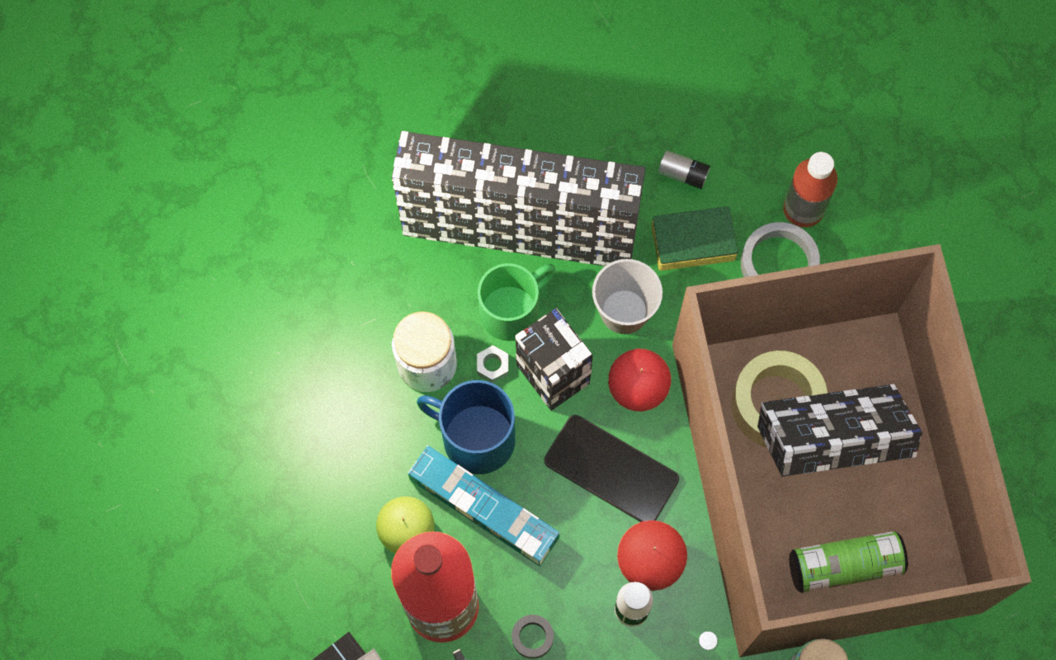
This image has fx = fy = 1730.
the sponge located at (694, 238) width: 7 cm
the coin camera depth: 208 cm
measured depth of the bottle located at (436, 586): 184 cm
